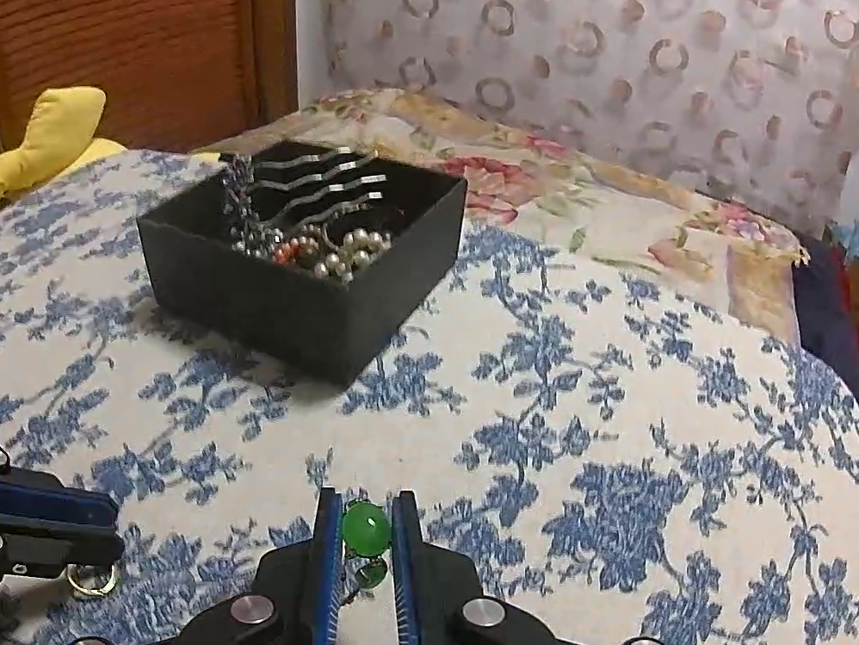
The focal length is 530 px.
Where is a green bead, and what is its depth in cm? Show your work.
Pixel: (367, 528)
Edges: (365, 501), (365, 557)
Size in pixels = 557 - 501 = 56 px
Actual size ≈ 1.3 cm
Depth = focal length × actual size / size in pixels = 530 × 1.3 / 56 = 12.3 cm
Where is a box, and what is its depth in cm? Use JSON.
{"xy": [318, 326], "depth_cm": 22.0}
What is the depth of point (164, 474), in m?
0.20
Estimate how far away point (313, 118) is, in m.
1.24
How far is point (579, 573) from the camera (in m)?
0.17
